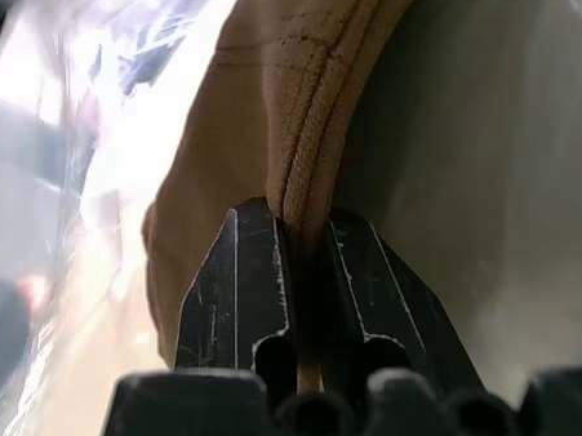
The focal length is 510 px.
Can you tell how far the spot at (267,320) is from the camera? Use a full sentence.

The distance from the camera to the spot at (267,320) is 6.4 cm.

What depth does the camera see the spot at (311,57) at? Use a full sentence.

Looking through the camera, the spot at (311,57) is about 8.2 cm away.

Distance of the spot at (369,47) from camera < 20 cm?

yes

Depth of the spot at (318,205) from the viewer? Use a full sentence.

The depth at the spot at (318,205) is 8.1 cm.

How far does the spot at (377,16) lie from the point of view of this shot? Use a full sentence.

The depth of the spot at (377,16) is 8.0 cm.

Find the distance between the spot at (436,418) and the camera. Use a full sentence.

Along the camera's viewing axis, the spot at (436,418) is 6.6 cm out.

